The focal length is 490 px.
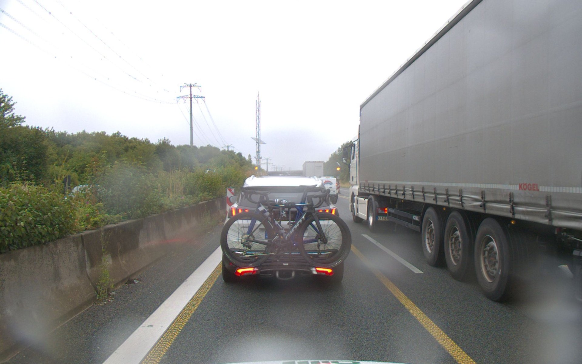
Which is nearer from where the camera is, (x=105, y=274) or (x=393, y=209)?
(x=105, y=274)

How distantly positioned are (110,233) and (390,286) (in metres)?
4.10

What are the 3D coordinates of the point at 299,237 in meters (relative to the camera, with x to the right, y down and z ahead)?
(0.05, 0.74, 6.54)

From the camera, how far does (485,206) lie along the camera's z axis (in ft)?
21.2

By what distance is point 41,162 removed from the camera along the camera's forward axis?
46.5 metres

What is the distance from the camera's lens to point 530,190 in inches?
210

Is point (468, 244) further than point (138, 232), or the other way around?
point (138, 232)

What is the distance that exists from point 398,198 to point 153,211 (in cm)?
603

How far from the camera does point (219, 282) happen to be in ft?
23.6

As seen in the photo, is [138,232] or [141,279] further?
[138,232]

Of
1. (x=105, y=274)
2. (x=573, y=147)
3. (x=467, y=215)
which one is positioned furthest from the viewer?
(x=467, y=215)

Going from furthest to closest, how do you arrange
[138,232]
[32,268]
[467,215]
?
[138,232]
[467,215]
[32,268]

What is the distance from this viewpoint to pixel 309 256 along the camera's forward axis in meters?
6.13

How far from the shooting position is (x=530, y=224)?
18.1ft

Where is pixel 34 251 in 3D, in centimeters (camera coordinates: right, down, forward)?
(-265, 70, 495)

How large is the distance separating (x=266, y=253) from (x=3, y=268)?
2927 mm

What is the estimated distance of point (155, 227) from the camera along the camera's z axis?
30.8 feet

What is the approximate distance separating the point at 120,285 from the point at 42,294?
2.01m

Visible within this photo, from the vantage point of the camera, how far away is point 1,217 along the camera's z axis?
4430mm

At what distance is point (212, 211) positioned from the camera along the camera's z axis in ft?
54.3

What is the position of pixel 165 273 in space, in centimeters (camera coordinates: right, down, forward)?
(-214, 148, 804)

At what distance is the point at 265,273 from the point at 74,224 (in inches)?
91.1

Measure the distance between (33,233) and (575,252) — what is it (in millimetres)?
5950
